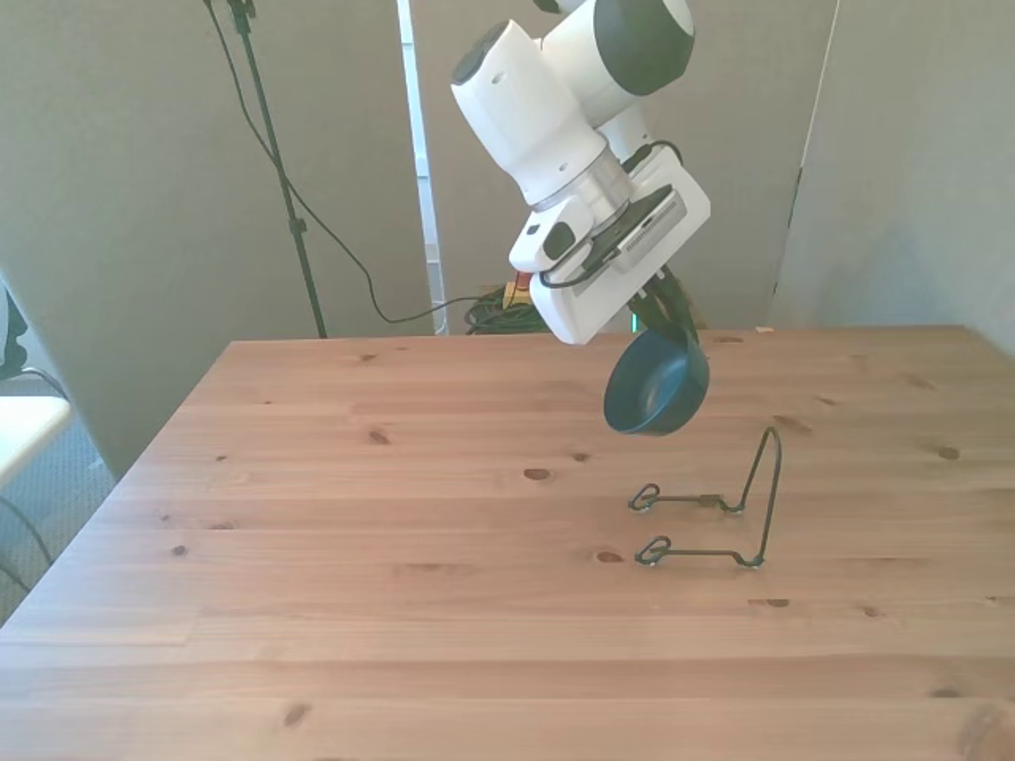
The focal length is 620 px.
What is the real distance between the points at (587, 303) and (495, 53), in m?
0.22
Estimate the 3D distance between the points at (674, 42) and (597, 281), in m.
0.20
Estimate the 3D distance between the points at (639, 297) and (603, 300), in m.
0.04
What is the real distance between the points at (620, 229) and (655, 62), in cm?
13.8
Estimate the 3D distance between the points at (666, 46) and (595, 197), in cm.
13.0
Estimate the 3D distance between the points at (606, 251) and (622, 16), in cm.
18.8
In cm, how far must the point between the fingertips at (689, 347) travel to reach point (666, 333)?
3.7
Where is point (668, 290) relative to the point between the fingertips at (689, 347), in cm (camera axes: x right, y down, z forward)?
-2.9, -5.4, -3.1
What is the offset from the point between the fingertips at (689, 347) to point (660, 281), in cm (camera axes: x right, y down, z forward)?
-3.8, -6.3, -3.5
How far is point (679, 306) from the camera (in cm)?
61.5
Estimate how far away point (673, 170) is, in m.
0.58
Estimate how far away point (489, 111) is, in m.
0.51
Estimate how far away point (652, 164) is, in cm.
58.7
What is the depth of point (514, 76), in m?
0.50
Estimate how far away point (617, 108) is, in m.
0.56
